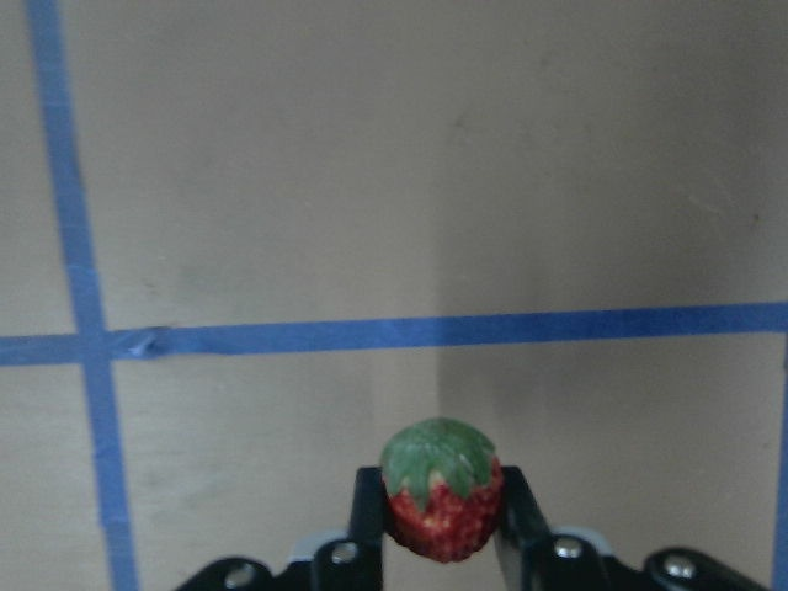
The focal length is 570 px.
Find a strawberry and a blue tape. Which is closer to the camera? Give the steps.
Strawberry: pixel (438, 464), depth ≈ 13.7 cm
Blue tape: pixel (107, 486), depth ≈ 19.2 cm
Depths: 13.7 < 19.2
Closer: strawberry
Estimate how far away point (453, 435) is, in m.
0.148
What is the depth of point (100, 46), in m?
0.170
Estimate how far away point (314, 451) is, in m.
0.192
